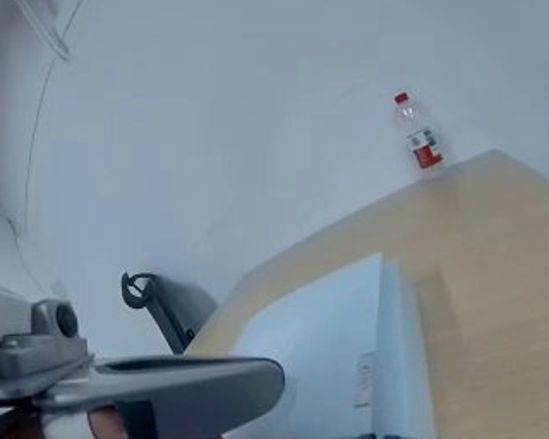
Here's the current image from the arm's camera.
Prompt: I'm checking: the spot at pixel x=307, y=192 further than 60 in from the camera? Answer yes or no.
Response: no

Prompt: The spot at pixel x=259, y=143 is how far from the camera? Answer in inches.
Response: approx. 33.4 in

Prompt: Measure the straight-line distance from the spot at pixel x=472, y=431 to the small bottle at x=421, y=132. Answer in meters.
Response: approx. 0.650 m

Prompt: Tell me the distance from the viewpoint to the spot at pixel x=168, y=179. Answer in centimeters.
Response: approx. 105.2 cm

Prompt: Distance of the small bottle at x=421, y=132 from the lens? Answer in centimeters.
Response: approx. 58.4 cm

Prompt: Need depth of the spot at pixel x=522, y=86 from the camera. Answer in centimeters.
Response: approx. 45.7 cm

